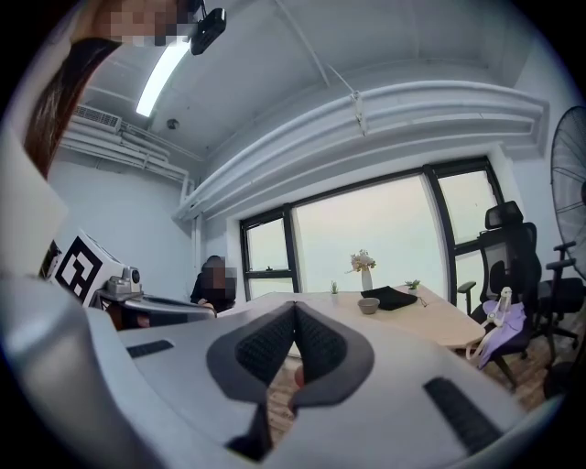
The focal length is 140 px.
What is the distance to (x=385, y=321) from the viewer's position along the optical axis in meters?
0.51

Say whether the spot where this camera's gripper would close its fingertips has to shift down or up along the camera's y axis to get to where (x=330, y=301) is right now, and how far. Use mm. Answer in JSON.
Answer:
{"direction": "down", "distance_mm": 420}

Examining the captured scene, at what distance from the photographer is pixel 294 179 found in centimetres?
146.0

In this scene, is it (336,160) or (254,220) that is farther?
(254,220)

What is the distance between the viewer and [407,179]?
1186 millimetres

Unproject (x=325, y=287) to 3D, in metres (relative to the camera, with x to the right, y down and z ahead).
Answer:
(0.351, 0.618, 1.565)

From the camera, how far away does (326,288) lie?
1.56 meters

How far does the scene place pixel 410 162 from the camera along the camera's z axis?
3.270ft

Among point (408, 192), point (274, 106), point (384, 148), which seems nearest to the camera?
point (384, 148)

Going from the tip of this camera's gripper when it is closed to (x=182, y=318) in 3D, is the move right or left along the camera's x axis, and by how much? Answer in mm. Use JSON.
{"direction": "left", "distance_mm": 108}

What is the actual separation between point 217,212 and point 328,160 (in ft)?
6.28

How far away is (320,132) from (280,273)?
163.9 centimetres

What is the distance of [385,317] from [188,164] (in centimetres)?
347.0

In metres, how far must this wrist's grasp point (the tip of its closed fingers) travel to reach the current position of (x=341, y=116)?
1.22

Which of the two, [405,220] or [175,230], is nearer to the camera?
[405,220]

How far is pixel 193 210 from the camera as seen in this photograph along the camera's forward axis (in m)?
1.98

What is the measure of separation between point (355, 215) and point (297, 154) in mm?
884

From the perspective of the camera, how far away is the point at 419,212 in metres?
1.12

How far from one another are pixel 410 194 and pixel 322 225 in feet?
3.40

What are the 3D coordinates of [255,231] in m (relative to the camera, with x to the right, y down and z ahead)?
(-0.629, -0.058, 2.135)

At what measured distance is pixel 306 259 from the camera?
1715 millimetres

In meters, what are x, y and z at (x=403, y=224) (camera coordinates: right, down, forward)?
(1.089, -0.103, 1.200)

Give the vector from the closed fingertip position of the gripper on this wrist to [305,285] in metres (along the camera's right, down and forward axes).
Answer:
(0.126, 0.580, 1.575)

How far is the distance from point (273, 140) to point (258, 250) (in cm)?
154.4

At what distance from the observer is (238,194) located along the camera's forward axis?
6.121 ft

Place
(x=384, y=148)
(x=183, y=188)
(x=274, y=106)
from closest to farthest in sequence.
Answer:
(x=384, y=148) < (x=274, y=106) < (x=183, y=188)

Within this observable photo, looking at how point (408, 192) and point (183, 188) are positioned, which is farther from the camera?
point (183, 188)
